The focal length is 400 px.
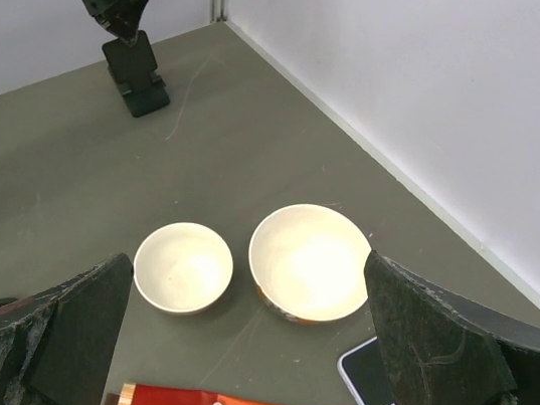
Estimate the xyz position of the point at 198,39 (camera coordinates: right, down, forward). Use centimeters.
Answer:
(-14.7, -33.4, 80.8)

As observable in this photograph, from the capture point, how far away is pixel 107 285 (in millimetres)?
123

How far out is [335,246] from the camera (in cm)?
53.0

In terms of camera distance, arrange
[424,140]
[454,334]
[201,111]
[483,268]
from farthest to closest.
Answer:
[201,111], [424,140], [483,268], [454,334]

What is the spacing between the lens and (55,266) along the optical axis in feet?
1.631

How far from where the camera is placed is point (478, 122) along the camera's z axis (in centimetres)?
55.2

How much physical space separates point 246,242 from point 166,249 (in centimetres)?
11.7

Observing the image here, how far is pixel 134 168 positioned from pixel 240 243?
20.7 cm

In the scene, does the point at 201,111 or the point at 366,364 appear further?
the point at 201,111

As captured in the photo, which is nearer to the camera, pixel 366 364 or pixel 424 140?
pixel 366 364

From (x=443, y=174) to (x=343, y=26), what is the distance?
0.291 meters

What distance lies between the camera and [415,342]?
4.14 inches

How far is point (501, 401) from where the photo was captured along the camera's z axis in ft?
0.229

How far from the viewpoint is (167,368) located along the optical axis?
0.449m

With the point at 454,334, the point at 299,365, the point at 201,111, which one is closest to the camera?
the point at 454,334

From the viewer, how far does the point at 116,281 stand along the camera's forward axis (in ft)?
0.429

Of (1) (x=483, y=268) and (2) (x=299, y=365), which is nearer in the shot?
(2) (x=299, y=365)

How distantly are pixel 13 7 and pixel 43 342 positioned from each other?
733 mm

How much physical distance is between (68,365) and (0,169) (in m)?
0.592

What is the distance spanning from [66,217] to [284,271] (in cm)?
31.1

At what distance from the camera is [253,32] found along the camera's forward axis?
2.758 ft

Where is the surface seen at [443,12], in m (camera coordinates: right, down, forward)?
(0.227, -0.249, 0.522)

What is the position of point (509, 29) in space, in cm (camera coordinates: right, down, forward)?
(28.3, -20.4, 47.4)
